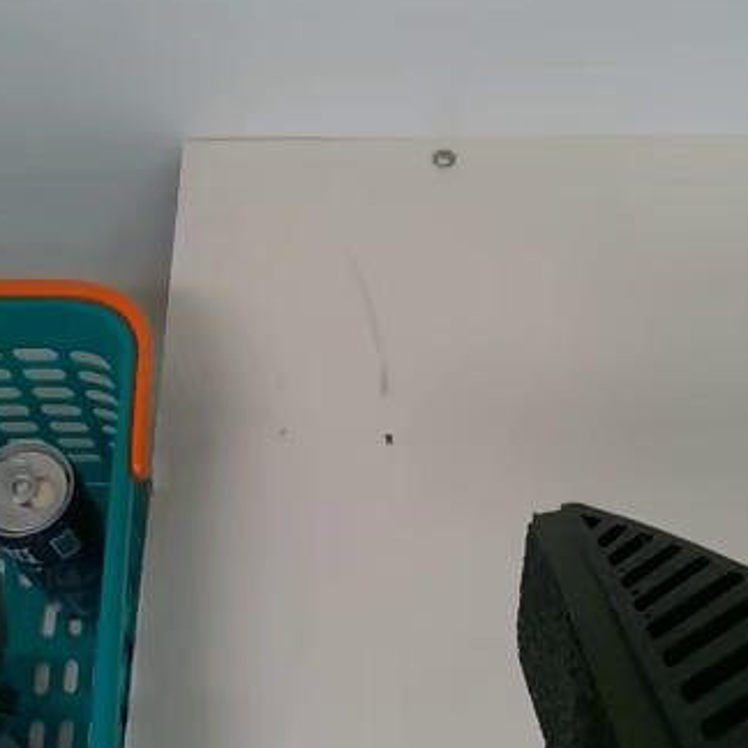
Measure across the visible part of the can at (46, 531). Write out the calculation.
True size ≈ 5.1 cm
Edges: (12, 559), (90, 498)
Size in the image = √((90 − 12)² + (559 − 498)²) = 99 px
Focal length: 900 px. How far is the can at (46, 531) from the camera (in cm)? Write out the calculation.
Depth = focal length × true size ÷ size in the image = 900 × 5.1 ÷ 99 = 46.4 cm
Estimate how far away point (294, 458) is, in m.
0.49
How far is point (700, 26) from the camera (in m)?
0.52
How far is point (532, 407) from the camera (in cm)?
50.0
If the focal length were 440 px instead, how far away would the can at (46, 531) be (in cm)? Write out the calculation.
Depth = focal length × true size ÷ size in the image = 440 × 5.1 ÷ 99 = 22.7 cm
